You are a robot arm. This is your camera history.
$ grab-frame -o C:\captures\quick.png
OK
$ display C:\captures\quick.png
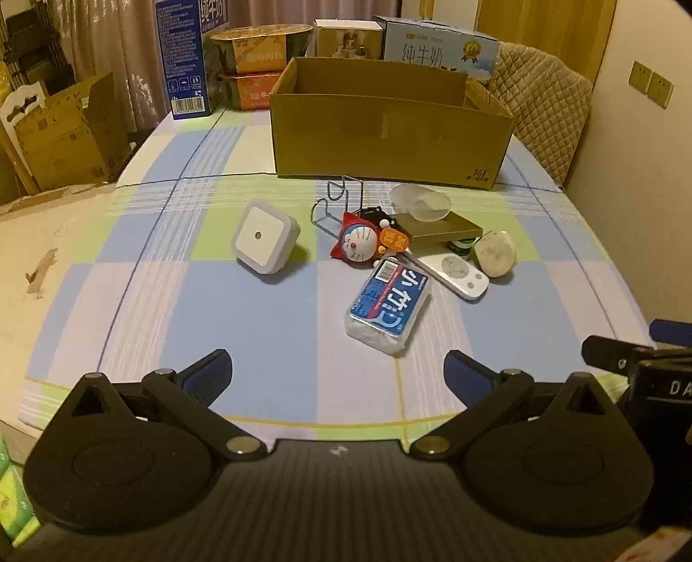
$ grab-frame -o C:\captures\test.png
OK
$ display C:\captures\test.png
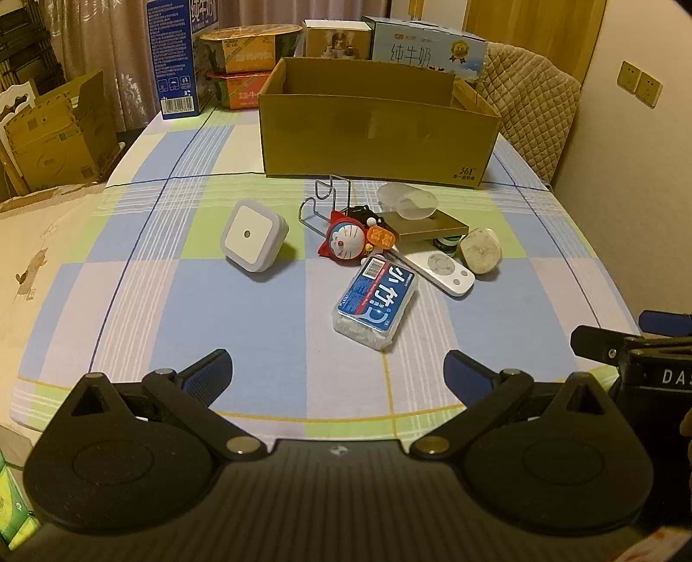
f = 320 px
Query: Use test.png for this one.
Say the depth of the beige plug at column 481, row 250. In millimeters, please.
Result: Around 337 mm
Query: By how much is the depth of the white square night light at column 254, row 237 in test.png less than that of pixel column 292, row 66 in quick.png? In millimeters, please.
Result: 141 mm
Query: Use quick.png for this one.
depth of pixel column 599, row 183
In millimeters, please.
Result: Around 763 mm
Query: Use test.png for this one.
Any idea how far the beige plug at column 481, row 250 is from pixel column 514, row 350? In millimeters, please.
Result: Around 117 mm
